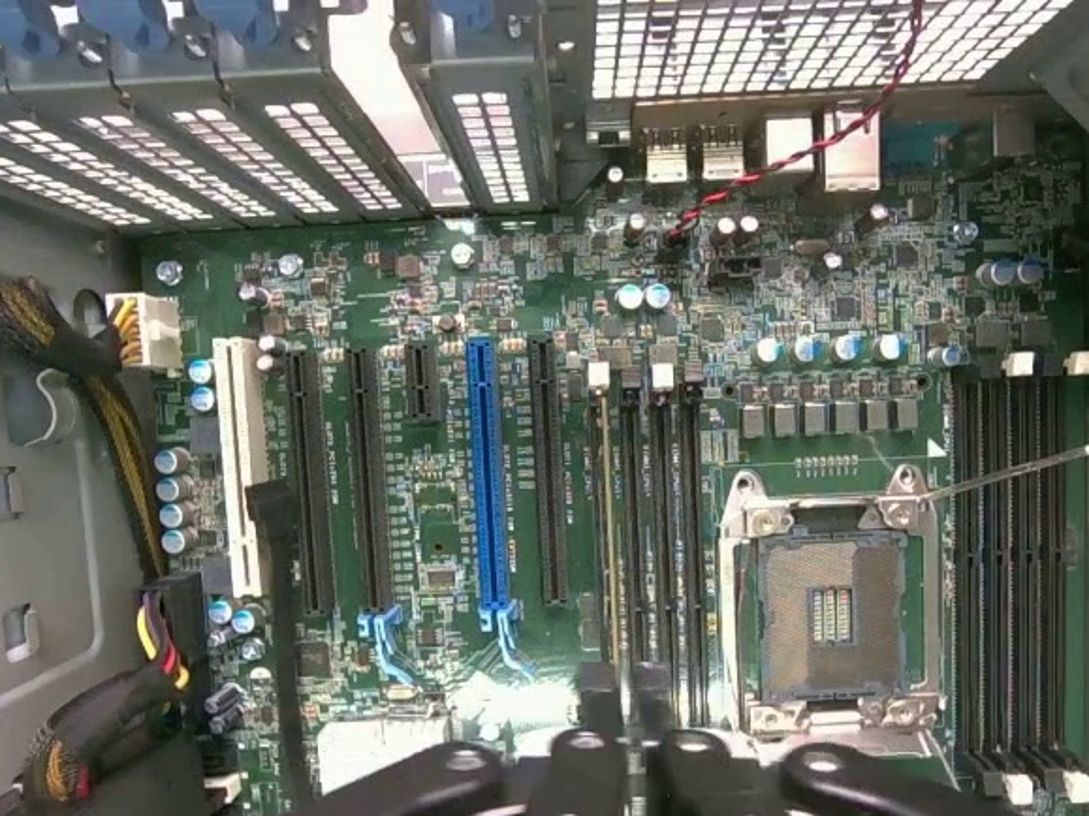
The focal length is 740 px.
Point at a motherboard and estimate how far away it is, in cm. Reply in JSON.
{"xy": [587, 433], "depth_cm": 25.5}
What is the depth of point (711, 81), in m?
0.203
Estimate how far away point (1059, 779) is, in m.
0.248
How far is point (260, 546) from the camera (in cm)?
24.4
